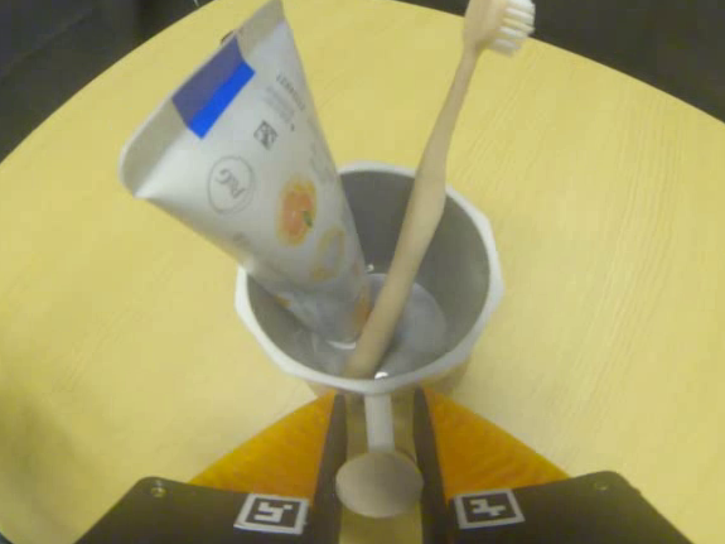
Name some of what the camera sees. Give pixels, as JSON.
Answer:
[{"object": "cup", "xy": [465, 277]}]

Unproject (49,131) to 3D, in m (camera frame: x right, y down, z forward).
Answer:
(-0.376, -0.167, 0.348)

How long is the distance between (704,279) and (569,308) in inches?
4.31

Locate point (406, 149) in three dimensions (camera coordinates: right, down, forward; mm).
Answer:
(31, -96, 270)

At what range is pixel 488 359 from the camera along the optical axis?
8.06 inches

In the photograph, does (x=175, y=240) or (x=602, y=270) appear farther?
(x=175, y=240)

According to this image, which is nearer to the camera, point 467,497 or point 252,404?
point 467,497

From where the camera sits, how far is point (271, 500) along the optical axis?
0.244 feet

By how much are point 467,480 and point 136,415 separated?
20.3cm

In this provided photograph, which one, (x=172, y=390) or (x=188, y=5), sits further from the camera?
(x=188, y=5)

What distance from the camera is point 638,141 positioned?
0.254 metres

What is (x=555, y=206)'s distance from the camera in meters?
0.239

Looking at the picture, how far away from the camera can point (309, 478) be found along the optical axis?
0.294ft

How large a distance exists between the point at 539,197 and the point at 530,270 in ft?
0.198

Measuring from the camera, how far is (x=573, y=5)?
0.278m

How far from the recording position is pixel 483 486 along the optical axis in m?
0.081

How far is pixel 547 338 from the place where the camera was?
0.204 meters

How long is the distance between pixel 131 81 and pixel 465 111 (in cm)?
37.1
